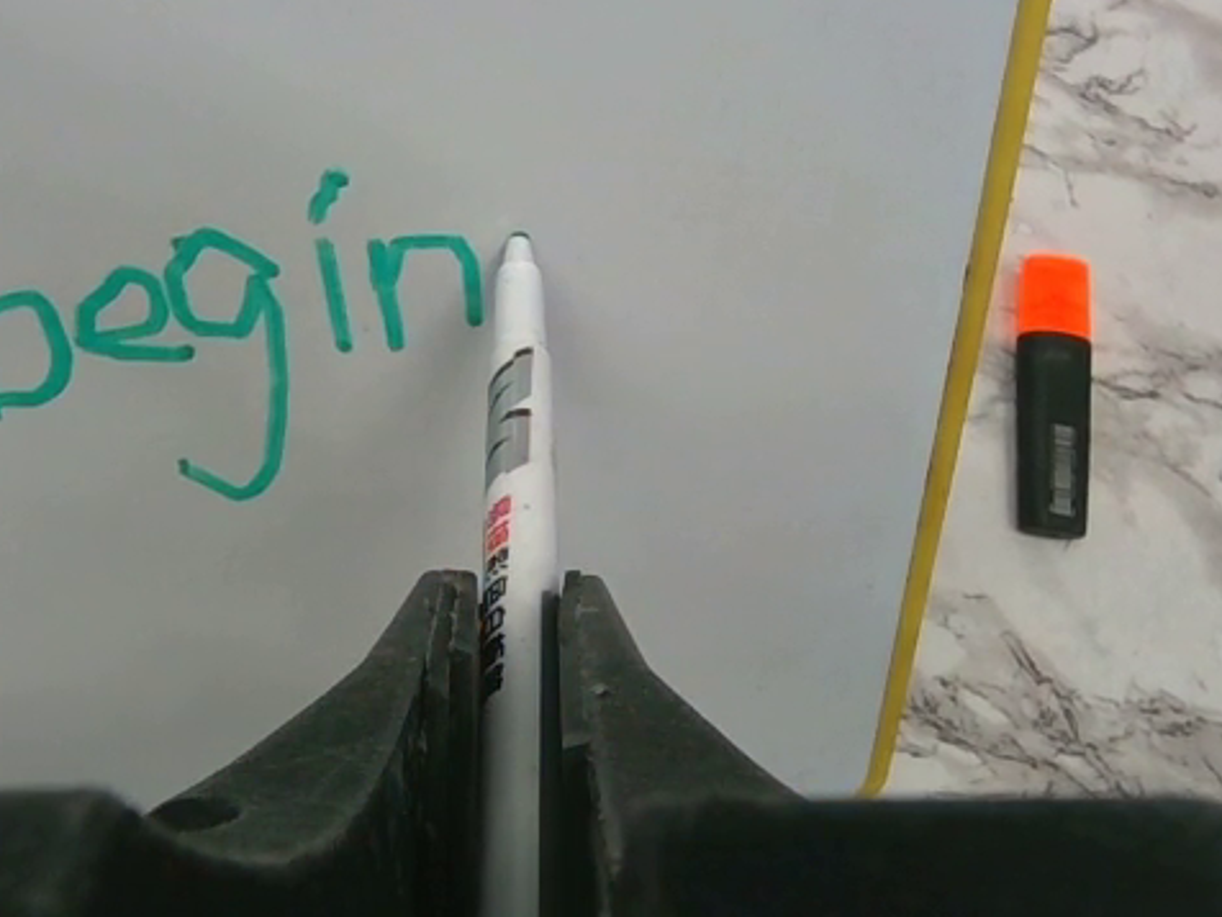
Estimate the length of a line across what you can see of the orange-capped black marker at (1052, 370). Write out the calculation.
Real size ≈ 10.6 cm
Opposite edges: (1052, 255), (1052, 535)
Size in pixels = 535 - 255 = 280 px
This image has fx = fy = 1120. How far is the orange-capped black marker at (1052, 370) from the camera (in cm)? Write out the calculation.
Depth = focal length × real size / size in pixels = 1120 × 10.6 / 280 = 42.4 cm
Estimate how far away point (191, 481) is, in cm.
20.7
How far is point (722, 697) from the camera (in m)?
0.277
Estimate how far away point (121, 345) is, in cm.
19.0
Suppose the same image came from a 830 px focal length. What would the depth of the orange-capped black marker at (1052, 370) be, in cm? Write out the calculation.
Depth = focal length × real size / size in pixels = 830 × 10.6 / 280 = 31.4 cm
